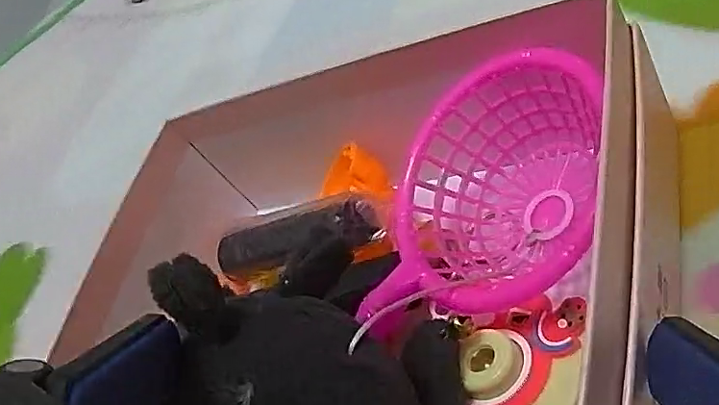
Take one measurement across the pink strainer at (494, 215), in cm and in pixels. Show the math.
Physical size ≈ 7.2 cm
Opposite edges: (463, 314), (547, 48)
Apparent size = sqrt((547 - 463)^2 + (314 - 48)^2) = 279 px
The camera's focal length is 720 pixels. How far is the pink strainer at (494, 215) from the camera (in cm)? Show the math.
Distance from the camera = focal length * physical size / apparent size = 720 * 7.2 / 279 = 18.6 cm
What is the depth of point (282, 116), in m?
0.259
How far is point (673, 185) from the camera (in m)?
0.199
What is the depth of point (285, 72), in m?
0.411
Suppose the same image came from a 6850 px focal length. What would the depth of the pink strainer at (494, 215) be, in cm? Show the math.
Distance from the camera = focal length * physical size / apparent size = 6850 * 7.2 / 279 = 176.8 cm
